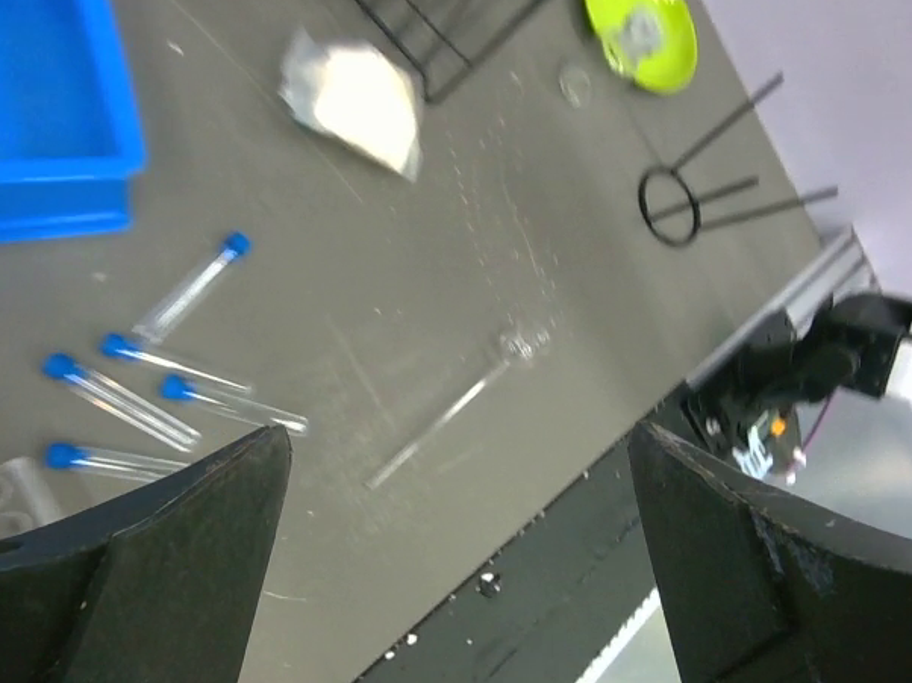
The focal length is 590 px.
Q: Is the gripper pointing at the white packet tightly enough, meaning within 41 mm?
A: No.
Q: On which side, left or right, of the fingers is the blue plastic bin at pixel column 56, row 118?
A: Left.
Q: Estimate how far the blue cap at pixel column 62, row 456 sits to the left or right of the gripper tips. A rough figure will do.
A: Left by 204 mm.
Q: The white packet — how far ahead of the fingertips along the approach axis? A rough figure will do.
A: 310 mm.
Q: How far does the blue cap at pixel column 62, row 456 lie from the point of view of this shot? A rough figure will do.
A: 303 mm.
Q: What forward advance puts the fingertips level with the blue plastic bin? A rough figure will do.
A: 235 mm.
